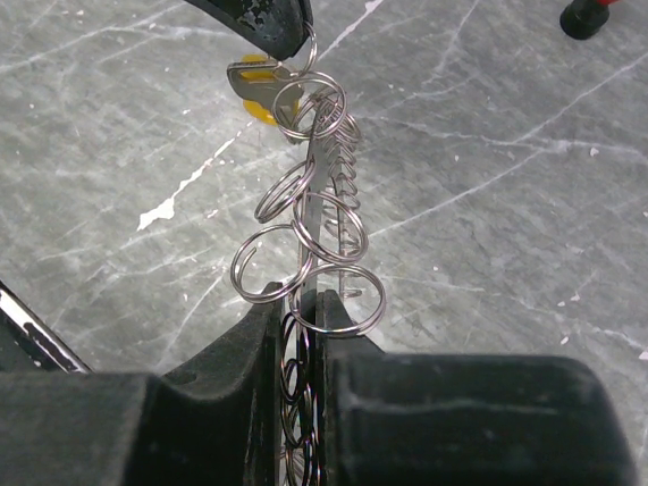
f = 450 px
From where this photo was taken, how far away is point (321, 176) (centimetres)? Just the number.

13.8

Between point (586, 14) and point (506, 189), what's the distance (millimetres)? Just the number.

202

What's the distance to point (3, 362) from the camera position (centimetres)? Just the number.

34.3

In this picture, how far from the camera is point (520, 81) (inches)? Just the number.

17.5

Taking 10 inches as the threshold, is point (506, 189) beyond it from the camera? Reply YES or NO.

YES.

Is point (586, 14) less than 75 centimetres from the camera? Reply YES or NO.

YES.

